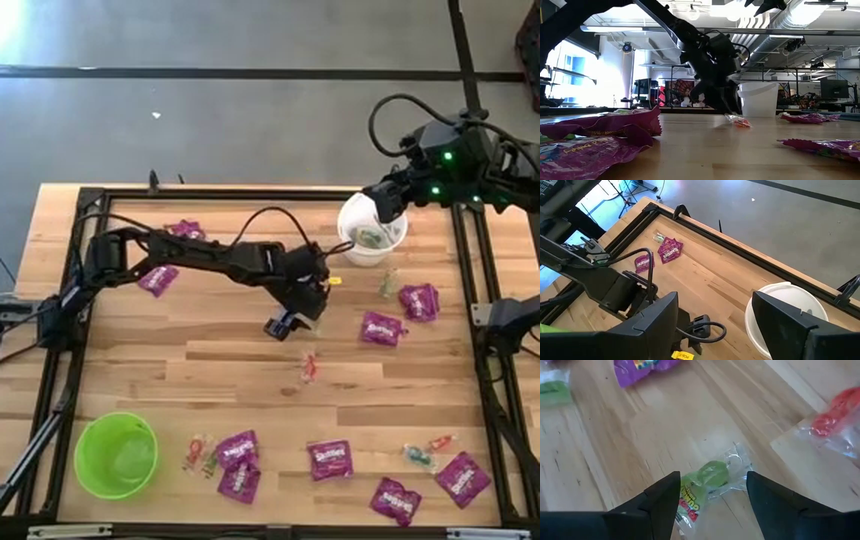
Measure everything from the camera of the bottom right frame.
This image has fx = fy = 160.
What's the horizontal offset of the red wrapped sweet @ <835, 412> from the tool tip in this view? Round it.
right by 9 cm
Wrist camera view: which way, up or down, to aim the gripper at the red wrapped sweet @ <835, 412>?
up
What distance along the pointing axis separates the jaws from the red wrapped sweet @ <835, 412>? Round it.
approx. 2 cm
